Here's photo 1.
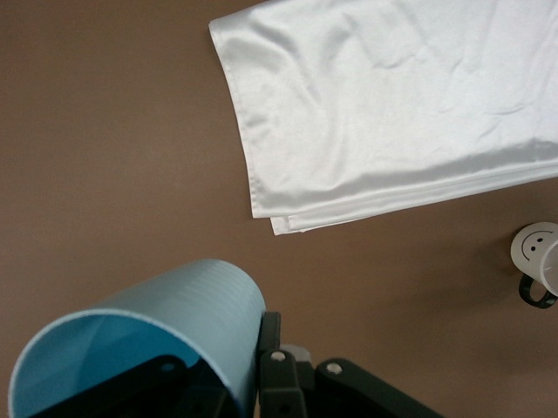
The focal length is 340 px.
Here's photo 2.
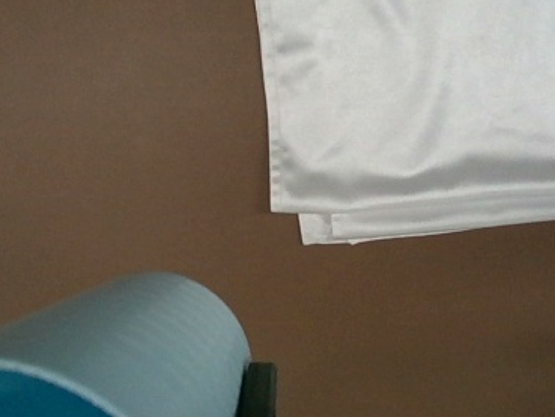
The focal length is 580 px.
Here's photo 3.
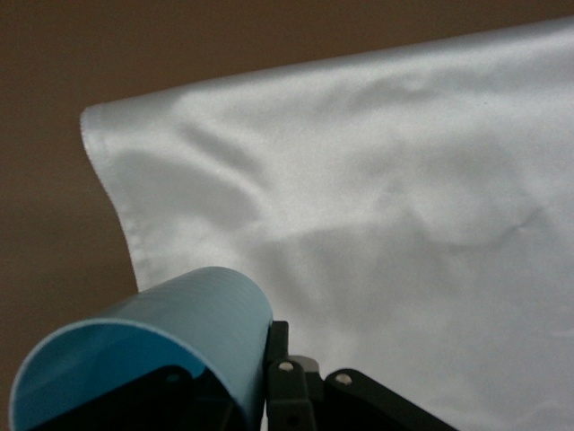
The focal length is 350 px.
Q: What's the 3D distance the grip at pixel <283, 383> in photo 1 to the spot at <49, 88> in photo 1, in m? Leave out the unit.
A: 0.672
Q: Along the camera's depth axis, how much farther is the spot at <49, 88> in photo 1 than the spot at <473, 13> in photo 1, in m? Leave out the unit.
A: 0.094
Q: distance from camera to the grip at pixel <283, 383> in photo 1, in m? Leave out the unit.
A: 0.099
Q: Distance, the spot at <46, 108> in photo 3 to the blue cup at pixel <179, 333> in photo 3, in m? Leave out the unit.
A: 0.241
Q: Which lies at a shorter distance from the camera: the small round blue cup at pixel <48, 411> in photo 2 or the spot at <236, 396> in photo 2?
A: spot at <236, 396> in photo 2
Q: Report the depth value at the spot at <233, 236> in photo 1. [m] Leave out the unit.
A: 0.583
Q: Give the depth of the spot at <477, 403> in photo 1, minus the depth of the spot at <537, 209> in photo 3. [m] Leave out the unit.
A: 0.340
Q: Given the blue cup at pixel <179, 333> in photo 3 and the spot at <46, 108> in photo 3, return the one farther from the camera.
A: spot at <46, 108> in photo 3
